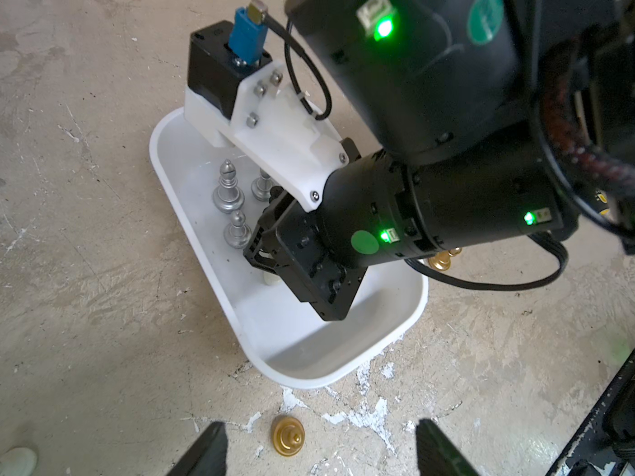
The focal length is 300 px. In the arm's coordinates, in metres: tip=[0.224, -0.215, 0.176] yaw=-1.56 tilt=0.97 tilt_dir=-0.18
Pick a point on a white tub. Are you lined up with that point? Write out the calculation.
White tub: at (318, 347)
Where the gripper would land, going straight down: (271, 434)
Offset right in the picture: about 0.038 m
Offset up in the picture: about 0.066 m
Picture right, in the arm's axes = (cos(yaw), sin(yaw)) = (cos(-1.56), sin(-1.56)) = (0.011, -1.000)
Picture up, in the arm's axes = (-sin(yaw), cos(yaw)) = (1.000, 0.011)
Move = offset right * picture right + offset up * picture up = 0.038 * (0.011, -1.000) + 0.066 * (1.000, 0.011) = (0.066, -0.037) m
Goal = tip + move = (0.224, -0.215) + (0.066, -0.037) = (0.290, -0.252) m
Length of the move = sqrt(0.066^2 + (-0.037)^2) = 0.076 m
Lined up (within 0.02 m)? 0.076 >= 0.02, so no
